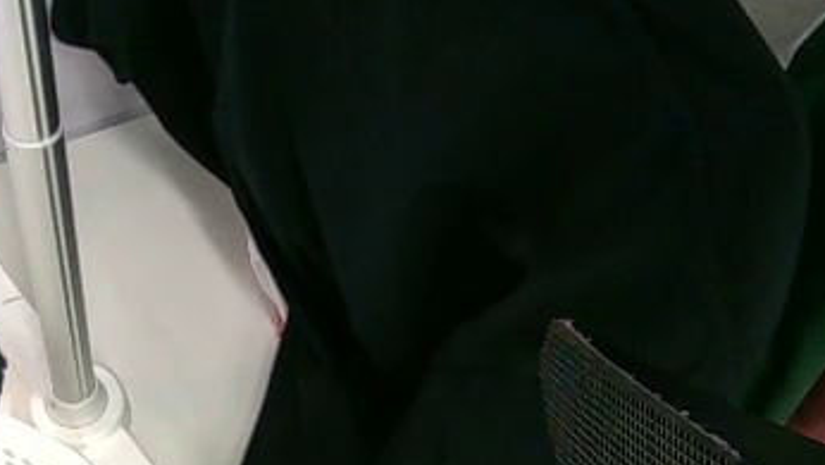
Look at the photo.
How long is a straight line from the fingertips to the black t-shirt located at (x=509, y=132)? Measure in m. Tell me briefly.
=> approx 0.183 m
